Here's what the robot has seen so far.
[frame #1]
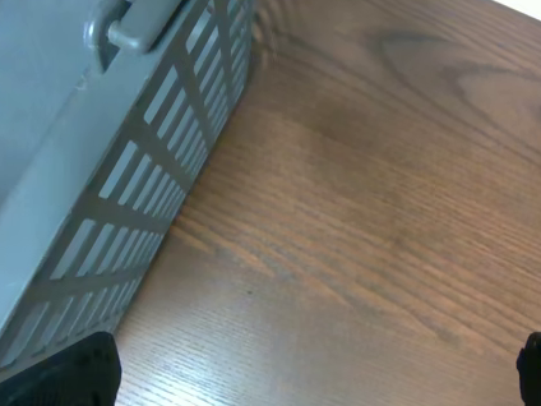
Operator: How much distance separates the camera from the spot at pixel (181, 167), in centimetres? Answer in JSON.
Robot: {"answer_cm": 28.4}
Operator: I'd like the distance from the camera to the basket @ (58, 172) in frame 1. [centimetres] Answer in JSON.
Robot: {"answer_cm": 14.3}
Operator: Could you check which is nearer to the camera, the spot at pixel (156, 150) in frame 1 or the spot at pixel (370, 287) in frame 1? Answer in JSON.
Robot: {"answer": "spot at pixel (156, 150) in frame 1"}
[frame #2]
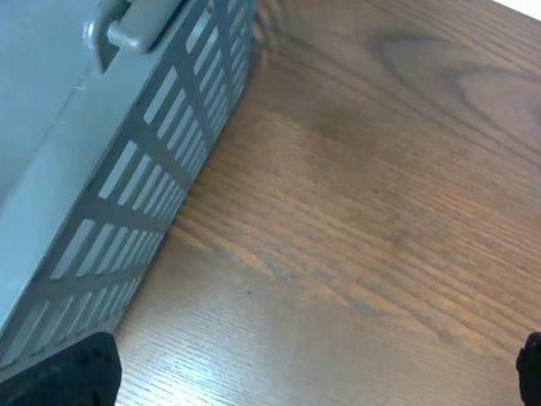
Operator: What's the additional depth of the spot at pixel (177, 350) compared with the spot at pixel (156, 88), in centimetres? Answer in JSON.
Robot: {"answer_cm": 19.0}
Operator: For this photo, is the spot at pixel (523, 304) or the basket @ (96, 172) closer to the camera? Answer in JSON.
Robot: {"answer": "basket @ (96, 172)"}
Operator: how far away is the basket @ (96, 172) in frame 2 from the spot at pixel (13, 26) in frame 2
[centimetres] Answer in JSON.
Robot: {"answer_cm": 34.4}
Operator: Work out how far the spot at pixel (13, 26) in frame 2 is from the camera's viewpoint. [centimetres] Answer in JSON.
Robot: {"answer_cm": 41.5}
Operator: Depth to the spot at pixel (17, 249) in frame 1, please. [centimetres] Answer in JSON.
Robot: {"answer_cm": 13.8}
